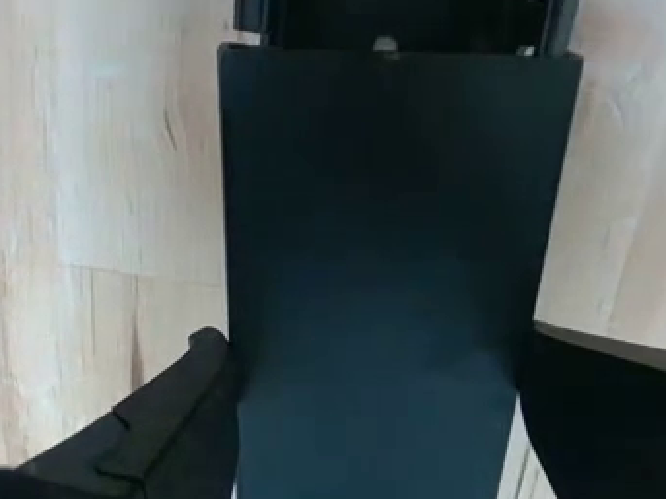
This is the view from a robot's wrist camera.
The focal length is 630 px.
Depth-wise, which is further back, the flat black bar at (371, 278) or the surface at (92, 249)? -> the surface at (92, 249)
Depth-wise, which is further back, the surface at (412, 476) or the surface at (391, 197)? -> the surface at (412, 476)
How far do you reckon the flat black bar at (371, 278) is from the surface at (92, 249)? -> 84 mm
